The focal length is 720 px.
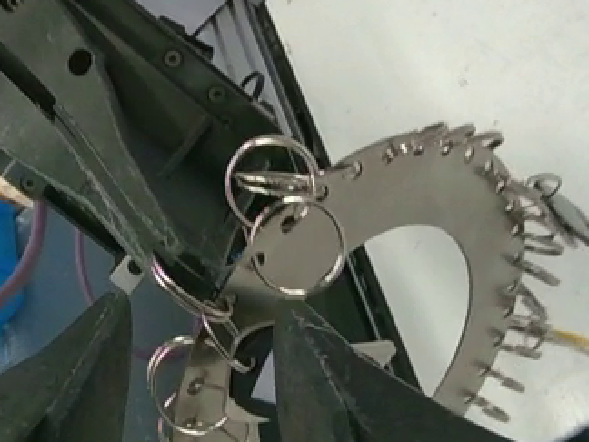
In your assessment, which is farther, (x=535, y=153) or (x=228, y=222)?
(x=535, y=153)

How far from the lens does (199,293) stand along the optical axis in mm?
158

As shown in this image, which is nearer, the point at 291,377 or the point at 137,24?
the point at 291,377

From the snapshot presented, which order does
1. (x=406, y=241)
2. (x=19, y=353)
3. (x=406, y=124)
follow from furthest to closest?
(x=19, y=353)
(x=406, y=124)
(x=406, y=241)

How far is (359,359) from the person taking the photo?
104 mm

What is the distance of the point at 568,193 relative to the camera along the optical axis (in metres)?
0.518

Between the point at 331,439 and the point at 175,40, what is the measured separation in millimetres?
177

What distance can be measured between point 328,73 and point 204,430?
1.931 ft

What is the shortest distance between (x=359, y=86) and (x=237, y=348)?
55.5 cm

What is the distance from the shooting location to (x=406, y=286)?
1.900 feet

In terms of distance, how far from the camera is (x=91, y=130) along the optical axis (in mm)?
184

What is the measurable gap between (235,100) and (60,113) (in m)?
0.057

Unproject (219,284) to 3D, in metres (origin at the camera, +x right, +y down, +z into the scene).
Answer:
(-0.017, 0.014, 0.159)

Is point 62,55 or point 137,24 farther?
point 137,24

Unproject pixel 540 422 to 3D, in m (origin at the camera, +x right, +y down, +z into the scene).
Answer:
(0.157, 0.130, 0.477)

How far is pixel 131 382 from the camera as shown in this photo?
74.9cm

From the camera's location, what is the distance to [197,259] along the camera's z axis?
0.157 meters

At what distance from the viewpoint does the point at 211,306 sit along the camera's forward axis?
0.520 feet

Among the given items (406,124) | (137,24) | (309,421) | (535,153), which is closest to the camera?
(309,421)

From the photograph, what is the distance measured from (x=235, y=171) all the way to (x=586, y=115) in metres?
0.393

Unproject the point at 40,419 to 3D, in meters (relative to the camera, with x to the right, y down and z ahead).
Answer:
(-0.029, 0.022, 0.078)

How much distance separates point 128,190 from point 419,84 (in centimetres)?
50.3

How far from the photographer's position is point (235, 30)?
2.745ft
